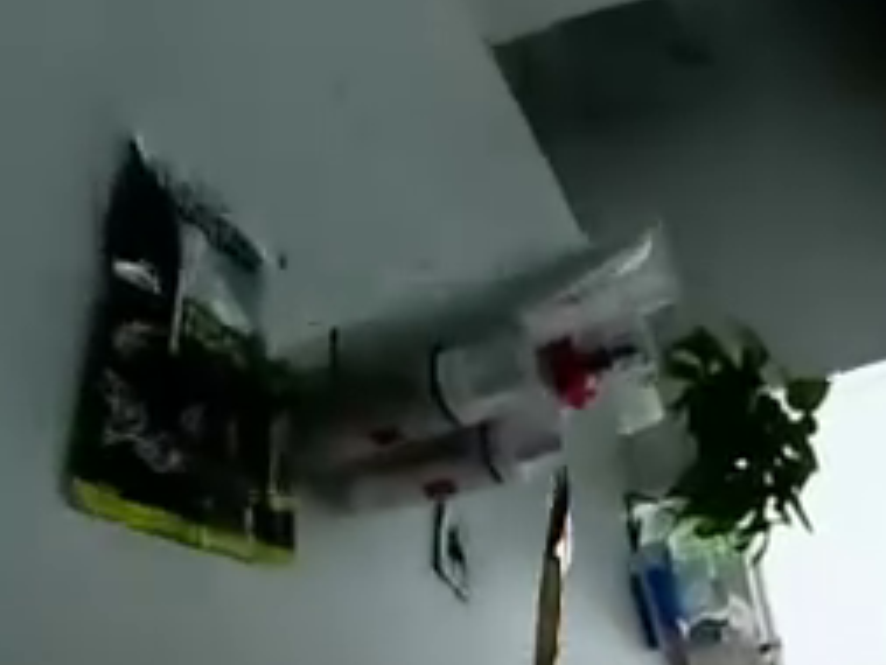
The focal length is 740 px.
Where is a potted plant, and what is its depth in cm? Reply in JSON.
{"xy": [751, 421], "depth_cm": 117.3}
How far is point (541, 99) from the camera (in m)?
3.257
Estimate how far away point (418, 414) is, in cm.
29.6
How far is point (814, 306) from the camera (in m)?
2.583
